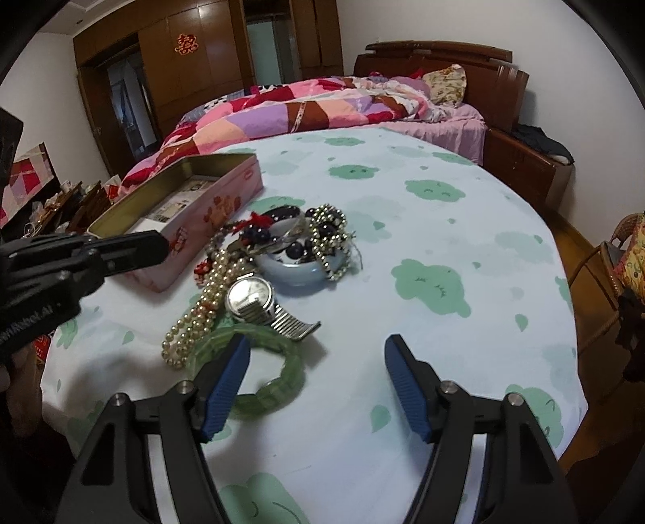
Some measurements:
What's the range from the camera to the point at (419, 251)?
~19.0 centimetres.
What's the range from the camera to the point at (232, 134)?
~82.4 centimetres.
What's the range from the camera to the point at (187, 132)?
~102.5 centimetres.
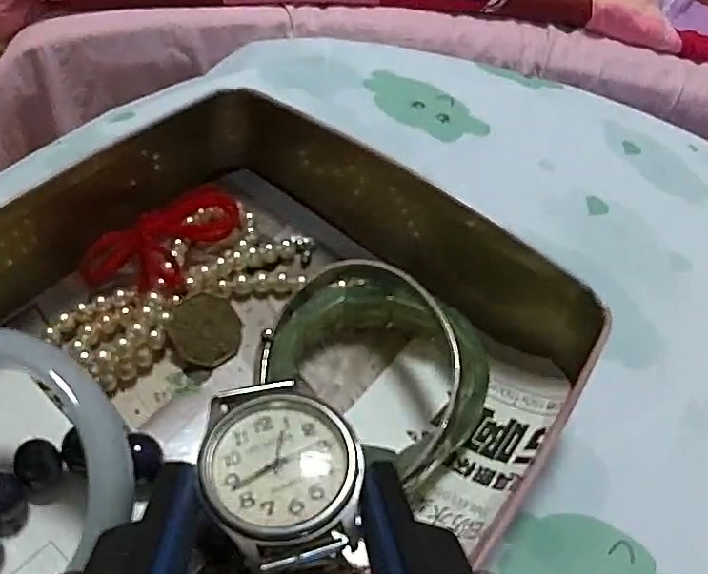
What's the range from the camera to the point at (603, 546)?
~15.0 centimetres.
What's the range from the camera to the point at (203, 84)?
~28.1 centimetres.
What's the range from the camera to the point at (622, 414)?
~18.2 centimetres.
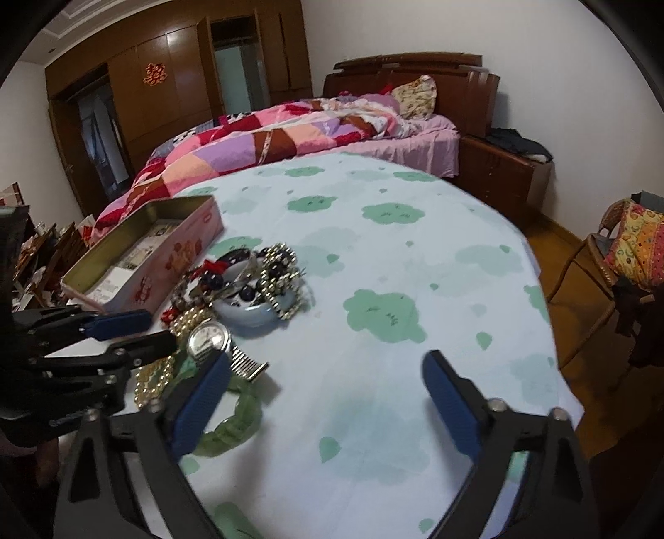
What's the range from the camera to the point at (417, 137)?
~117.6 centimetres.
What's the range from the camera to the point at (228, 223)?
~31.9 centimetres.
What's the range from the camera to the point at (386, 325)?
~17.1 centimetres.
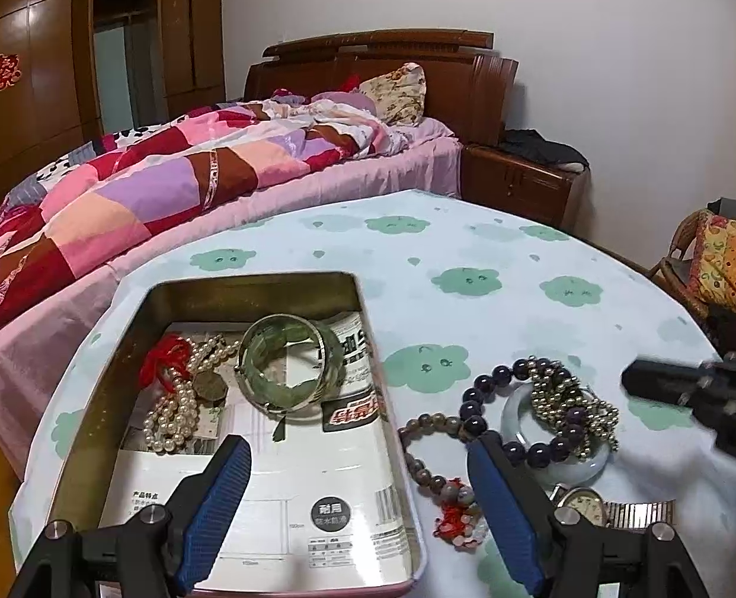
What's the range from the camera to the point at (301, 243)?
~36.8 centimetres.
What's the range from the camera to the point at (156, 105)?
~254.0 centimetres.
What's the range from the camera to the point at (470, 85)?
~151.0 centimetres.
